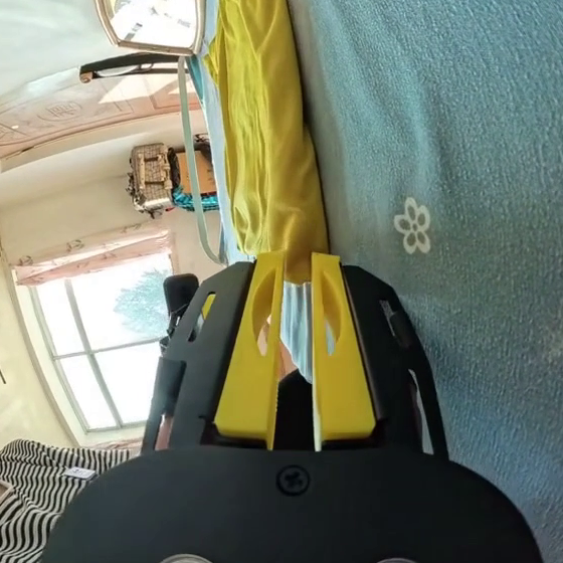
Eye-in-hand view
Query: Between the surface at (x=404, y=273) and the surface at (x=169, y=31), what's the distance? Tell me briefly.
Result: approx 1200 millimeters
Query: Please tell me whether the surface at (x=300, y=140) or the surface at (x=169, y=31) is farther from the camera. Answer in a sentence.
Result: The surface at (x=169, y=31) is the more distant one.
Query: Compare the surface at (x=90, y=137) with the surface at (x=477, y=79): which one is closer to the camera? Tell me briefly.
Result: Looks like the surface at (x=477, y=79).
